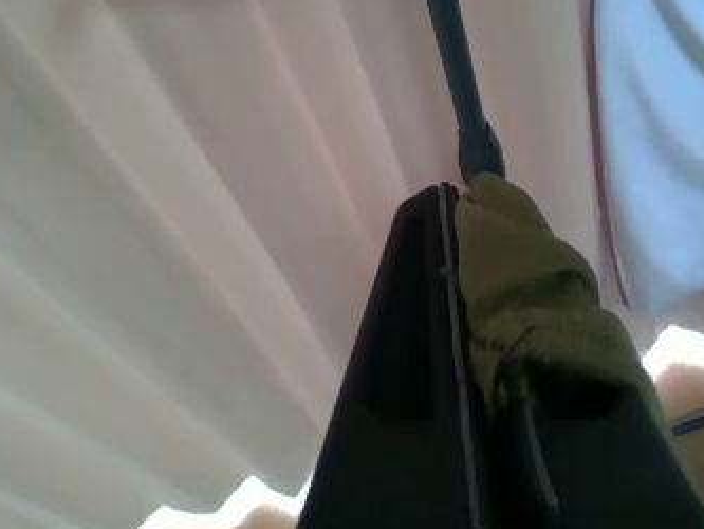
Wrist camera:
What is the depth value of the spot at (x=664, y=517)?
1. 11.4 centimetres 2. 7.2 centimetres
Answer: 2. 7.2 centimetres
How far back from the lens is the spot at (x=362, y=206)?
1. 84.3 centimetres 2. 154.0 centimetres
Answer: 1. 84.3 centimetres
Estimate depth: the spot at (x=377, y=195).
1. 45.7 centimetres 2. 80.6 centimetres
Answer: 2. 80.6 centimetres
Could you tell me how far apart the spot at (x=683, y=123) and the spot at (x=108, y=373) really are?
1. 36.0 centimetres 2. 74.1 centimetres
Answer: 2. 74.1 centimetres
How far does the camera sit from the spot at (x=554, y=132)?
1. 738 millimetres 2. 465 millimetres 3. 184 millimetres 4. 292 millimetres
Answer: 1. 738 millimetres
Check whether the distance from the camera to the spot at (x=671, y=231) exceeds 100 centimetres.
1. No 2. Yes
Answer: 1. No
